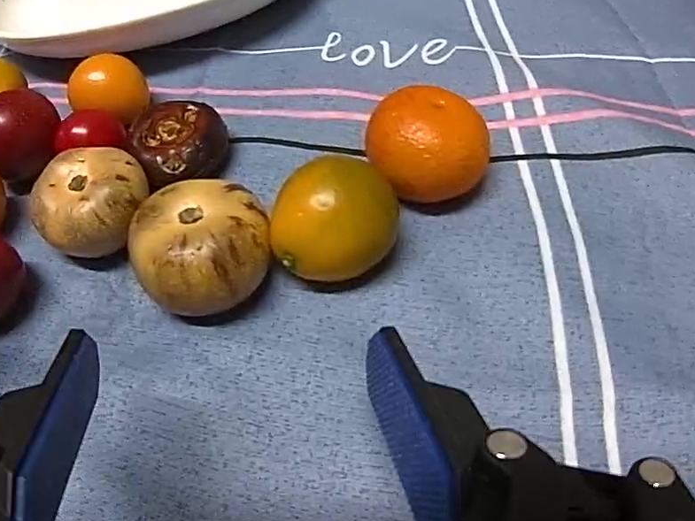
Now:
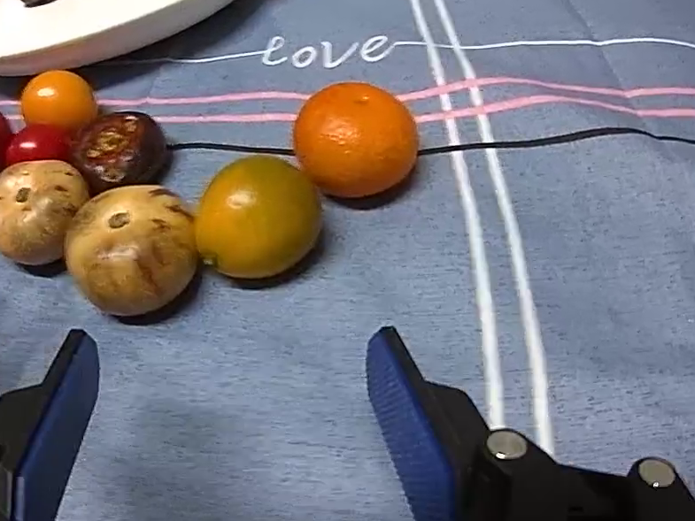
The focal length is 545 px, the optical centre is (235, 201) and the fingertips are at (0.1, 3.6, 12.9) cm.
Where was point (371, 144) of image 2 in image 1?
[450, 150]
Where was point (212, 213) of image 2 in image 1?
[292, 213]
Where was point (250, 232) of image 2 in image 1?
[333, 234]
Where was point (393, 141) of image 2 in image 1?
[471, 148]
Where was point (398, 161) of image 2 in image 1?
[474, 168]
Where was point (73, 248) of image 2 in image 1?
[139, 242]
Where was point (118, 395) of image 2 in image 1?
[183, 400]
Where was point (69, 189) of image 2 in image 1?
[130, 179]
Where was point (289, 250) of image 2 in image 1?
[369, 254]
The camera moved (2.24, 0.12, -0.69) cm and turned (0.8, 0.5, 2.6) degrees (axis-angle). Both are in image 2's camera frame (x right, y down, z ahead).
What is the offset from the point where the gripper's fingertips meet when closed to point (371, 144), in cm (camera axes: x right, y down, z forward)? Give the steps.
In image 1: (450, 150)
Lens distortion: too large to triangulate
Depth by eye ≈ 17.4 cm
Right of the camera = (x - centre x) * depth / focal length = (371 - 235) * 17.4 / 545 = 4.3 cm
Down from the camera = (y - centre y) * depth / focal length = (144 - 201) * 17.4 / 545 = -1.8 cm
From the fingertips = (right, down, depth) - fingertips = (4.3, -1.8, 17.4) - (0.1, 3.6, 12.9) = (4.2, -5.4, 4.5) cm
Is that point where the fingertips would close? no
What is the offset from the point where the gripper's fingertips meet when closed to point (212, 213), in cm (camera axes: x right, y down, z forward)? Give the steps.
In image 1: (292, 213)
Lens distortion: small
Without the rotation = (292, 213) rotated by (-0.8, -0.5, -2.6) degrees = (288, 218)
Disparity in x = 288 - 212 = 76 px
Pixels from centre = 288 - 235 = 53 px
Depth = (focal length * move right - pixels from centre * move ahead) / disparity = (545 * 2.24 - 53 * (-0.69)) / 76 = (1220.8 - (-36.57)) / 76 = 1257.37 / 76 = 16.5 cm
Right of the camera = (x - centre x) * depth / focal length = (212 - 235) * 16.5 / 545 = -0.7 cm
Down from the camera = (y - centre y) * depth / focal length = (213 - 201) * 16.5 / 545 = 0.4 cm
From the fingertips = (right, down, depth) - fingertips = (-0.7, 0.4, 16.5) - (0.1, 3.6, 12.9) = (-0.8, -3.2, 3.6) cm
Is that point where the fingertips would close? no
